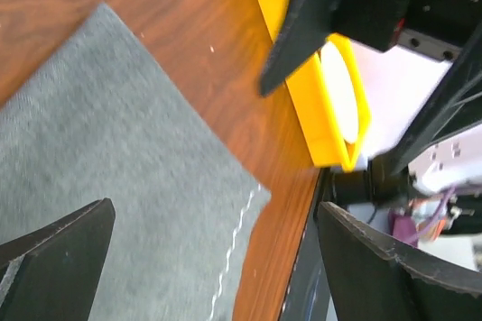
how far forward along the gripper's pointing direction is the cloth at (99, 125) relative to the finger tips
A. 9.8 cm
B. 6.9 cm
A
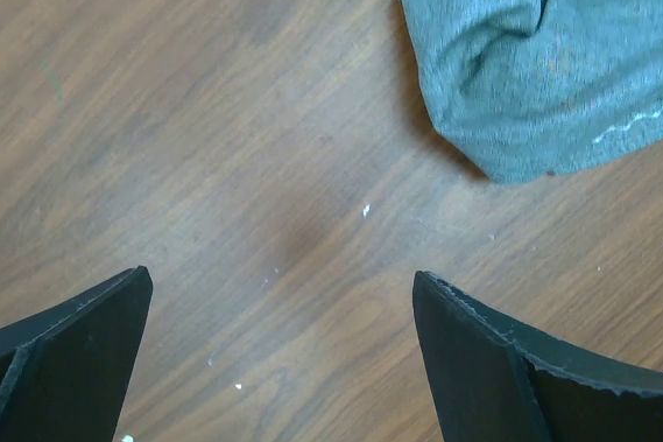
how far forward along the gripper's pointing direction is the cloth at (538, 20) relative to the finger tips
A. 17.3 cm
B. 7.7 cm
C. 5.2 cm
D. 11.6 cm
A
